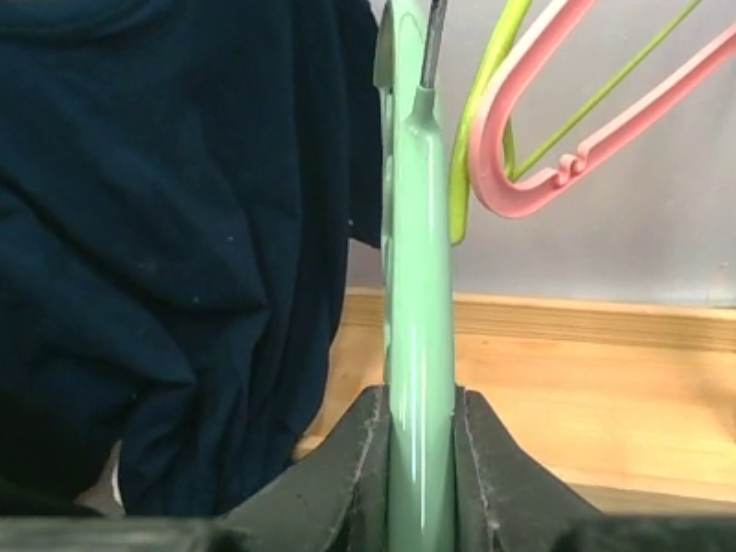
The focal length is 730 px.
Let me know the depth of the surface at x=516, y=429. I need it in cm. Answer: About 68.9 centimetres
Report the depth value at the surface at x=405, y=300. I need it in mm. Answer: About 135 millimetres
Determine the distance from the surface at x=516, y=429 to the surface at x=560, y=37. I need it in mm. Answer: About 458 millimetres
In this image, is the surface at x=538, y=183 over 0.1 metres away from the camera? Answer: Yes
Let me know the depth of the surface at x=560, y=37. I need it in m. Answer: About 0.312 metres
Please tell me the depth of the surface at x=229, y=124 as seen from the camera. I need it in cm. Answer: About 60.0 centimetres
